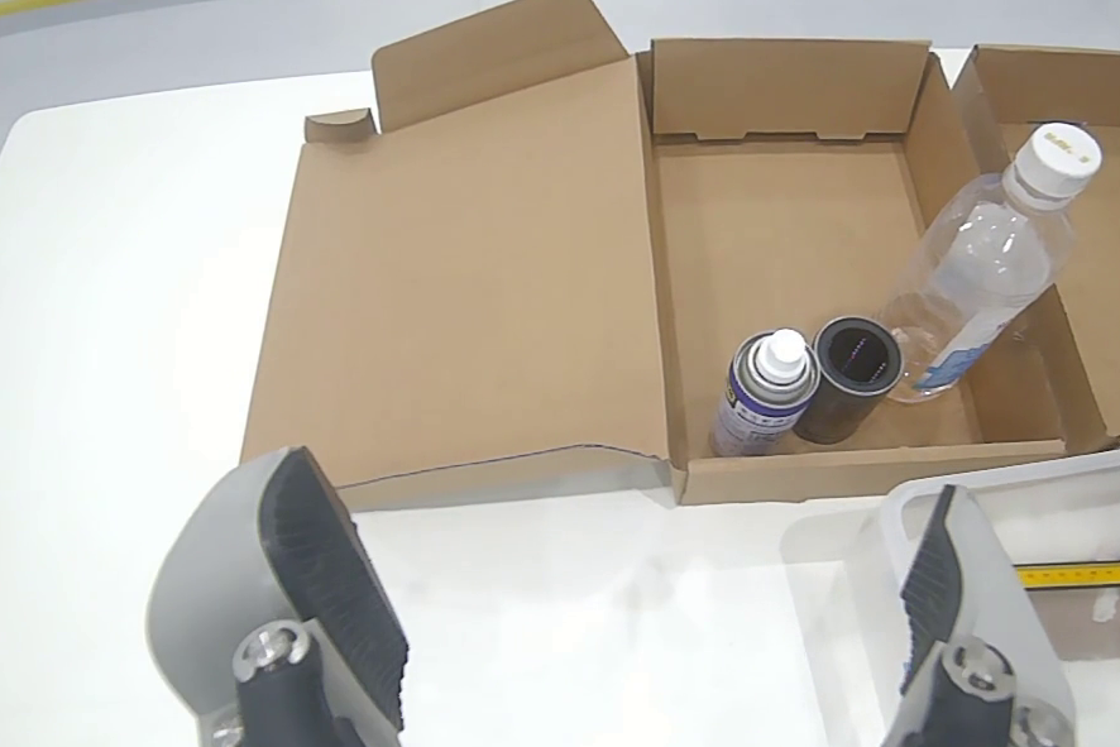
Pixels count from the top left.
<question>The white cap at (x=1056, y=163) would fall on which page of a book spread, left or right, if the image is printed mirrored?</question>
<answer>left</answer>
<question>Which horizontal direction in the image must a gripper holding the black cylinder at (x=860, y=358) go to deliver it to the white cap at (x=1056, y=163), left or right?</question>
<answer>right</answer>
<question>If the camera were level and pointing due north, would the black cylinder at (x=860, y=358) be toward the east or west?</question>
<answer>east</answer>
